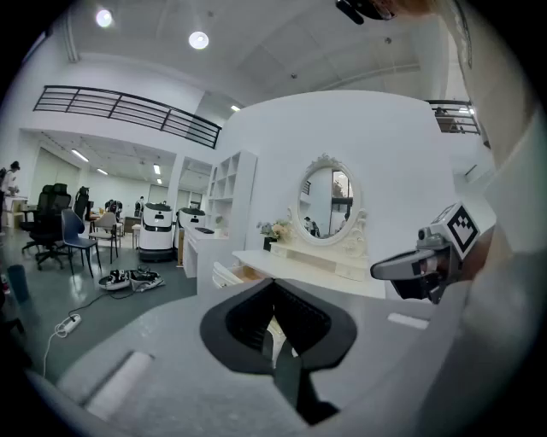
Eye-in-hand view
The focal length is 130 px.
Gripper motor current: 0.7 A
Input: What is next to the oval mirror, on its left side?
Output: A bunch of flowers
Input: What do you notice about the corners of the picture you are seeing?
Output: They are dark, from the fisheye lens
Input: Estimate depth: the point at column 171, row 195.
Output: Approximately 257.8 cm.
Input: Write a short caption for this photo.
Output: White vanity in an open workspace
Input: Depth check: which is nearer the camera, the point at column 244, row 229 or the point at column 374, row 272?
Output: The point at column 374, row 272.
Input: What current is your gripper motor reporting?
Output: 0.7 A
